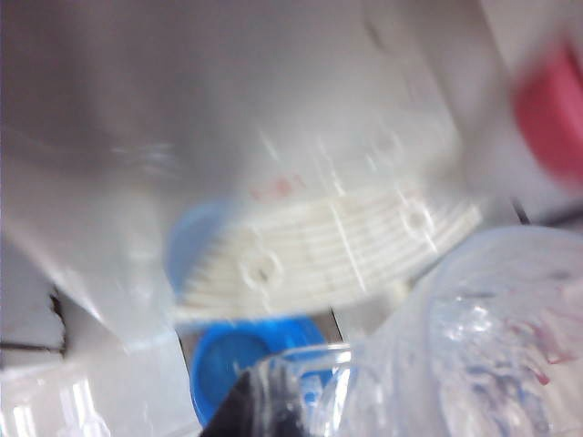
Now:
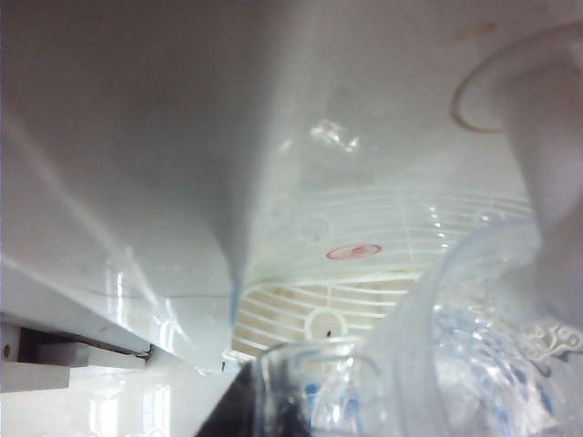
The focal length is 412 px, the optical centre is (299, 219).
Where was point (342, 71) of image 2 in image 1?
out of view
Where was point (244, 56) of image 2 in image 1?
out of view
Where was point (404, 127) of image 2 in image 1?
out of view
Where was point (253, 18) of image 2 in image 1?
out of view
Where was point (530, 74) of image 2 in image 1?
out of view
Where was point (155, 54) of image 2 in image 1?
out of view
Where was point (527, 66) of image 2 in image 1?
out of view
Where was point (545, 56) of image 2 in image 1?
out of view
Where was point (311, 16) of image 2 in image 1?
out of view
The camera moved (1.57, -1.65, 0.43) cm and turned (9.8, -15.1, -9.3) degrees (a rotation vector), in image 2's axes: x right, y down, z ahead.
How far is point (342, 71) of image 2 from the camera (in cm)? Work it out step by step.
In image 1: out of view, so can't triangulate
Estimated depth: about 6.2 cm
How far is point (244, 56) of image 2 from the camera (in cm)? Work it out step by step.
In image 1: out of view, so can't triangulate
Estimated depth: about 5.7 cm
